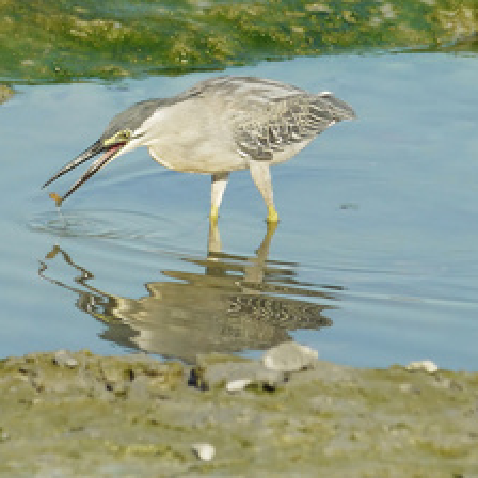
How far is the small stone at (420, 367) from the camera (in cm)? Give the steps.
Opposite edges: (405, 365), (439, 370)
Real size ≈ 15.0 cm
Apparent size = √((439 − 405)² + (370 − 365)²) = 34 px
Focal length ≈ 1540 px
Depth = focal length × real size ÷ apparent size = 1540 × 15.0 ÷ 34 = 679.4 cm
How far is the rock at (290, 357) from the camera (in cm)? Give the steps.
Opposite edges: (262, 362), (317, 350)
Real size ≈ 24.1 cm
Apparent size = √((317 − 262)² + (362 − 350)²) = 56 px
Depth = focal length × real size ÷ apparent size = 1540 × 24.1 ÷ 56 = 662.8 cm
